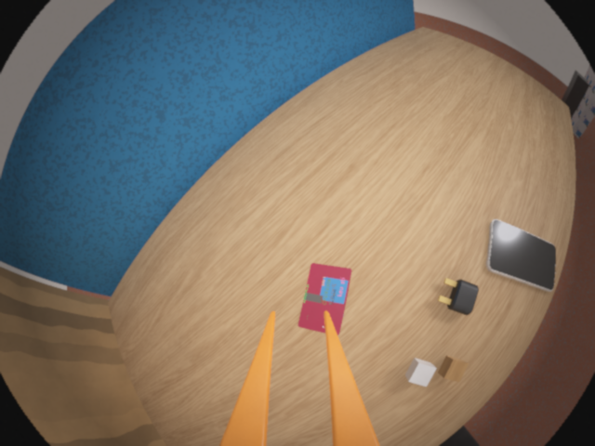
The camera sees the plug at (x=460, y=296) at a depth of 17.2 centimetres.
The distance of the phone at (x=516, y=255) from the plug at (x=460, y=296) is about 12.0 centimetres.
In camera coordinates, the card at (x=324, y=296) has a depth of 24.5 centimetres.
